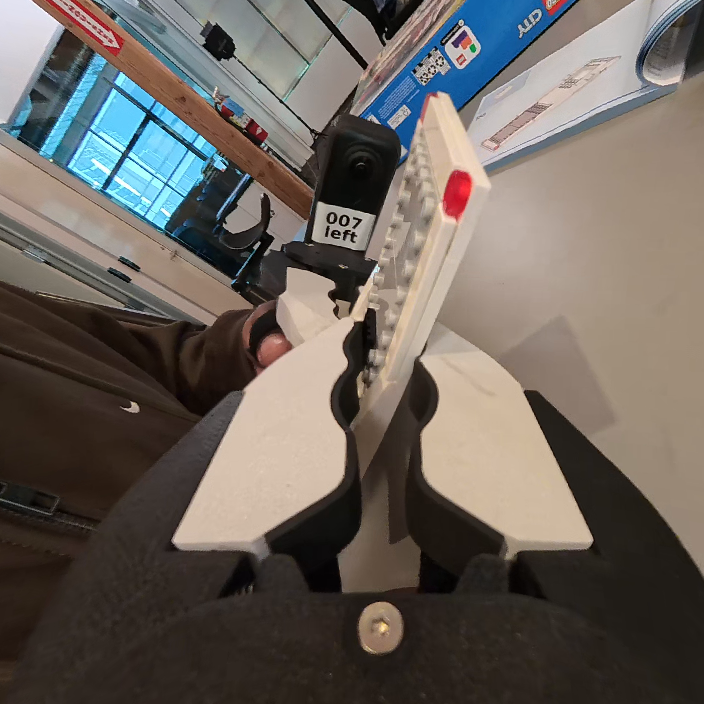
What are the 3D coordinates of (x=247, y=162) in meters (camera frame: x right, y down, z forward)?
(-0.674, -1.268, 2.768)

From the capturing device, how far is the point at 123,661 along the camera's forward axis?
5.1cm

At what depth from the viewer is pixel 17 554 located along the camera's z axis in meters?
0.21

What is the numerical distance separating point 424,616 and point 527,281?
0.23 m

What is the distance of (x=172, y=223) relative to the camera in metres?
4.47

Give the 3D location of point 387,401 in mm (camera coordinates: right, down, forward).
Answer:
(11, 14, 117)

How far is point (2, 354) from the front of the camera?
0.29 metres

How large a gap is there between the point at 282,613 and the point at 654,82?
317mm

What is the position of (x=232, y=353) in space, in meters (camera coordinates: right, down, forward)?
(-0.106, 0.001, 0.383)

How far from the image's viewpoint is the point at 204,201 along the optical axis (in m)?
4.45

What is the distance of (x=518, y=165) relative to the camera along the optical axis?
1.016 feet

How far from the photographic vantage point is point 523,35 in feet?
1.29

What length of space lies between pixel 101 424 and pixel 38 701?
0.27 m

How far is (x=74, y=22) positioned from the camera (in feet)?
7.62

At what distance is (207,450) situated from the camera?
0.271 feet
